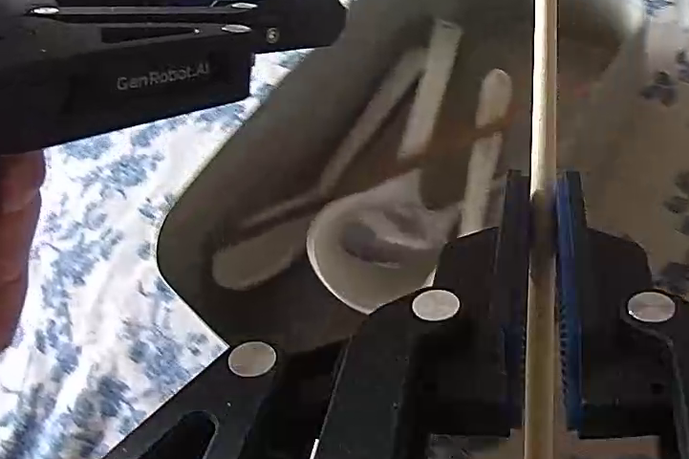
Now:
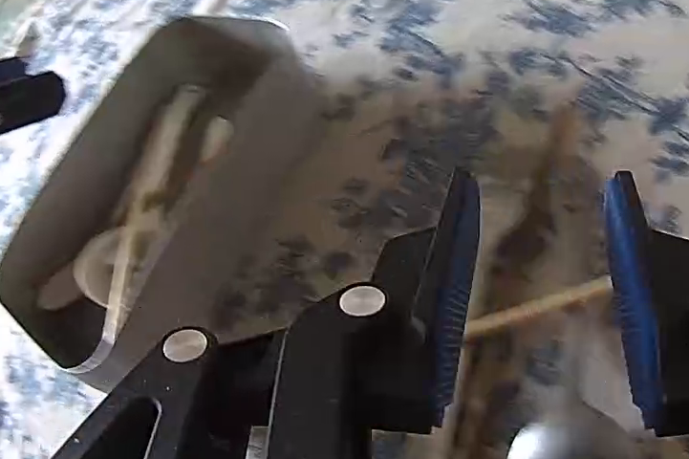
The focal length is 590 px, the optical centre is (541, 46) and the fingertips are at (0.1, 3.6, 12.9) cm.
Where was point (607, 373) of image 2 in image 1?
out of view
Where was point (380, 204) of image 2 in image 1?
out of view
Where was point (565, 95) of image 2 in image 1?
out of view
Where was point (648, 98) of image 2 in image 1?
out of view
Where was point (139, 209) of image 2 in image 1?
[393, 171]
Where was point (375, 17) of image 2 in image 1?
out of view
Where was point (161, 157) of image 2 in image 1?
[426, 108]
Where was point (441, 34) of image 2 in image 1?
out of view
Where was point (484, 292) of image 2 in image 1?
out of view
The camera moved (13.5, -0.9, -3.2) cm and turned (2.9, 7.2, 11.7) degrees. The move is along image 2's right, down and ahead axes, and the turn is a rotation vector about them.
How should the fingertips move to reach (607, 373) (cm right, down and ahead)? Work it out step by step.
Same point in image 1: out of view, so can't triangulate
Depth by eye: about 19.1 cm
Right of the camera: about 2.4 cm
Down from the camera: about 11.9 cm
From the fingertips = (right, down, depth) - fingertips = (2.4, 11.9, 19.1) - (0.1, 3.6, 12.9) = (2.3, 8.3, 6.2) cm
Between the fingers? no
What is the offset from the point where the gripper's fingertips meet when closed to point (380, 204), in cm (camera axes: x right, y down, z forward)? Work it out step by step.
Same point in image 1: out of view, so can't triangulate
Depth by eye: about 26.1 cm
Right of the camera: about -7.5 cm
Down from the camera: about 7.4 cm
From the fingertips = (right, down, depth) - fingertips = (-7.5, 7.4, 26.1) - (0.1, 3.6, 12.9) = (-7.6, 3.8, 13.2) cm
Between the fingers? no
